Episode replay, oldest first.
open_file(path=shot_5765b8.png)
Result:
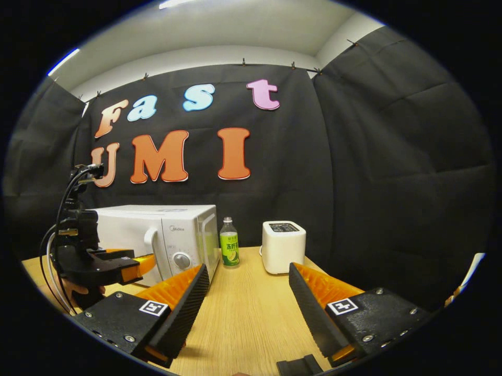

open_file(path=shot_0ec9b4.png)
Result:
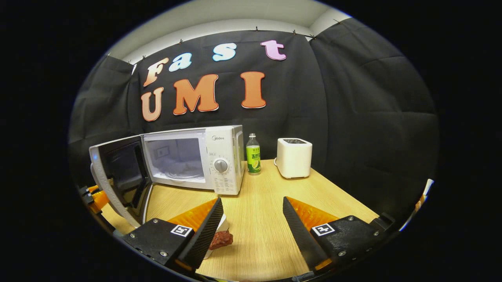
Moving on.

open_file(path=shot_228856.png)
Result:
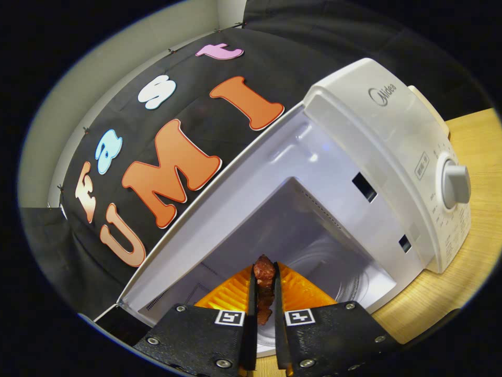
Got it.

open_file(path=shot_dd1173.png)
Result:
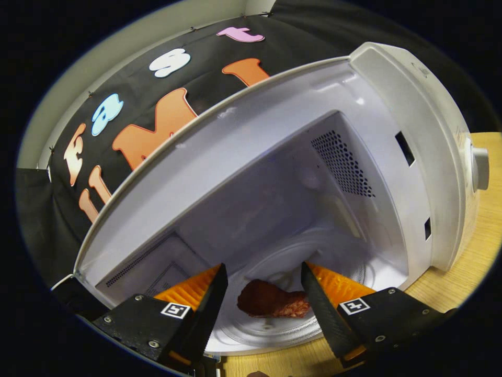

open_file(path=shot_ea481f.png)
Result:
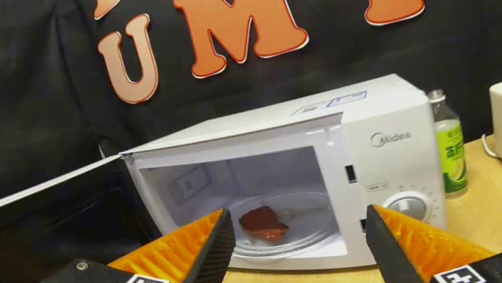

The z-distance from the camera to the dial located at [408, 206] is 0.24 meters.
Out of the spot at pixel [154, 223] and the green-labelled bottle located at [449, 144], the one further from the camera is the spot at pixel [154, 223].
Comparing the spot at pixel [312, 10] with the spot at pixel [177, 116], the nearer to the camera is the spot at pixel [312, 10].
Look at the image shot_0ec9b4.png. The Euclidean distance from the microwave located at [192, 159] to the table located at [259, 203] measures 0.43 meters.
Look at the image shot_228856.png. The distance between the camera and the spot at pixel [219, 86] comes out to 0.51 meters.
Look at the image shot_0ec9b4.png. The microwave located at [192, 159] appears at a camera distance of 0.59 meters.
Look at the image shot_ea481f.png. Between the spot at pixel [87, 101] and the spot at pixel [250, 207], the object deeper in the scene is the spot at pixel [87, 101].
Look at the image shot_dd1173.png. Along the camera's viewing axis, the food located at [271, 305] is 0.18 meters out.
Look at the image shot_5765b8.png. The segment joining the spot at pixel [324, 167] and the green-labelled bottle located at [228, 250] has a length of 0.66 meters.
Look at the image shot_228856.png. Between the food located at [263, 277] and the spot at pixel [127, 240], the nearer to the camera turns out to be the food located at [263, 277].
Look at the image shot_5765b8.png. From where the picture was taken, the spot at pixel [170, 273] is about 0.33 meters away.
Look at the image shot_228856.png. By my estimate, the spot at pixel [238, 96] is 0.50 meters from the camera.
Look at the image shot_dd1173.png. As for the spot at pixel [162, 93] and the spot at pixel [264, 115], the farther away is the spot at pixel [162, 93].
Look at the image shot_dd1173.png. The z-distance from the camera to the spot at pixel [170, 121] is 0.44 meters.
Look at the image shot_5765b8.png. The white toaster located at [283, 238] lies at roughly 0.45 meters from the camera.
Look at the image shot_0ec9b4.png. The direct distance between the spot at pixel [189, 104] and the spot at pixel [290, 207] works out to 0.86 meters.
